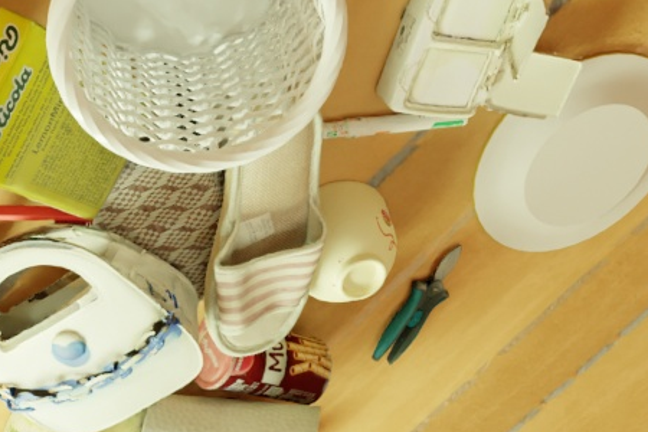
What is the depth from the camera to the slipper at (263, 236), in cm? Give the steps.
Opposite edges: (311, 120), (267, 350)
Physical size across the view ~ 19.8 cm
Apparent size = sqrt((311 - 267)**2 + (350 - 120)**2) = 234 px
Focal length ~ 1320 px
Distance from the camera = focal length * physical size / apparent size = 1320 * 19.8 / 234 = 111.7 cm
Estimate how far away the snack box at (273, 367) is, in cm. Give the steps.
Opposite edges: (203, 357), (331, 372)
Physical size across the view ~ 12.3 cm
Apparent size = sqrt((331 - 203)**2 + (372 - 357)**2) = 129 px
Distance from the camera = focal length * physical size / apparent size = 1320 * 12.3 / 129 = 125.9 cm
